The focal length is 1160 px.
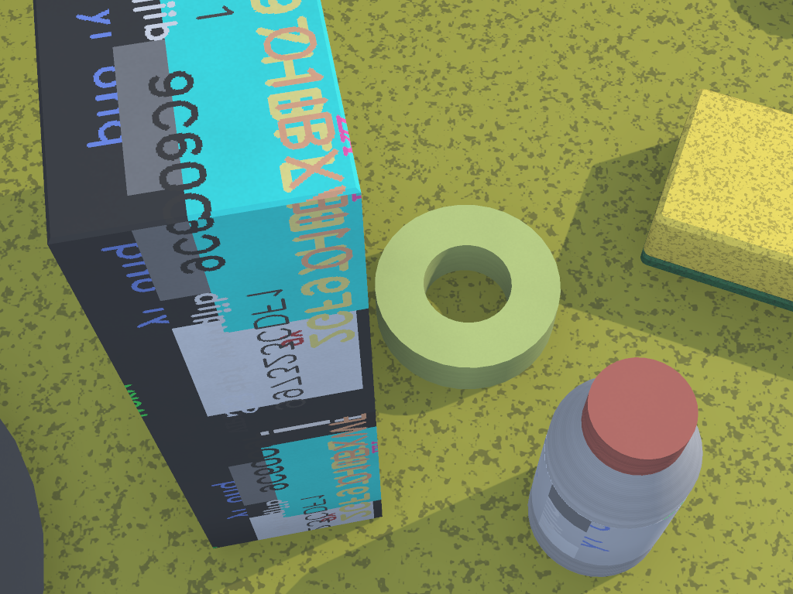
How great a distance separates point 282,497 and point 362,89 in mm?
195

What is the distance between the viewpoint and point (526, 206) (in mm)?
457

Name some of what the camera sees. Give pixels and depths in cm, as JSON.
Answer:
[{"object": "bottle", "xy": [616, 467], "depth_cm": 31.9}]

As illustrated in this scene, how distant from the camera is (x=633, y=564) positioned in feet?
1.266

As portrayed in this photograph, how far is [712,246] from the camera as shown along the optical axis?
41.6 cm

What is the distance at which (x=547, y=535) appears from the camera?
378mm

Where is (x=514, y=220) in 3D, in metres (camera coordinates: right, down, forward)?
(0.044, -0.028, 0.432)

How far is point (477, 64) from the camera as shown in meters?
0.490

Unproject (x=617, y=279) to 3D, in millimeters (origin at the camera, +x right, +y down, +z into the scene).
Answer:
(84, -7, 441)

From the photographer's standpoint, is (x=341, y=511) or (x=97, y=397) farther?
(x=97, y=397)

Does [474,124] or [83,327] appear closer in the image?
[83,327]

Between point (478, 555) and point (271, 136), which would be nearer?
point (271, 136)

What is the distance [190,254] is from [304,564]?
0.194 meters

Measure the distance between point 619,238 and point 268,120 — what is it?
252 mm

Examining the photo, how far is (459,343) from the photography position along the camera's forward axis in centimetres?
40.8

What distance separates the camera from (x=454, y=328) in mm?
411

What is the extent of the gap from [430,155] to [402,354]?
0.309 feet

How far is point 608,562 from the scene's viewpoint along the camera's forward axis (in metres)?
0.372
